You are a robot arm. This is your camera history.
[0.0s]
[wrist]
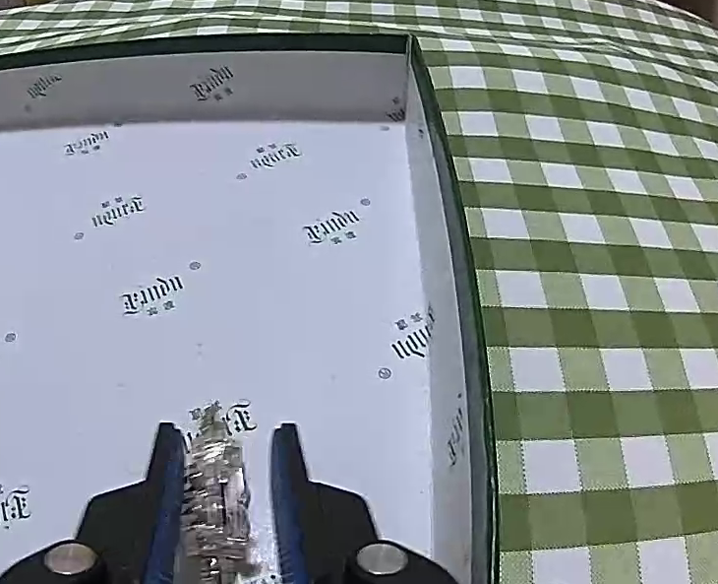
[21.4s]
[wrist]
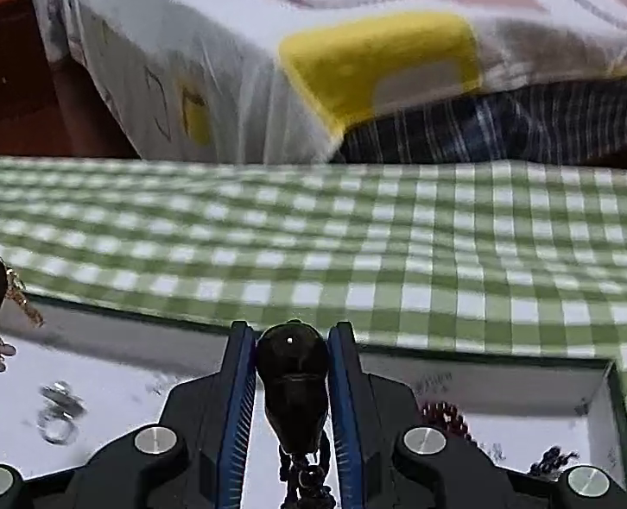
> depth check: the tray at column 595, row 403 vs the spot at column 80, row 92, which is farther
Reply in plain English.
The spot at column 80, row 92 is further away.
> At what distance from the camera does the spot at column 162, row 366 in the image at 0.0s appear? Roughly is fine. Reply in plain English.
I'd estimate 6 inches.
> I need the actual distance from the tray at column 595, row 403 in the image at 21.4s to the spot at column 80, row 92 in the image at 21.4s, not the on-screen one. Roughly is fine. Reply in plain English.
Roughly 86 inches.
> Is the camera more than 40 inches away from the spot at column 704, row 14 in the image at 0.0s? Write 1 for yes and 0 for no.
1
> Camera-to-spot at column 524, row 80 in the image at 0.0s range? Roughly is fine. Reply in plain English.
I'd estimate 10 inches.
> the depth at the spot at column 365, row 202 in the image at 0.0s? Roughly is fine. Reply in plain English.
8 inches from the camera.
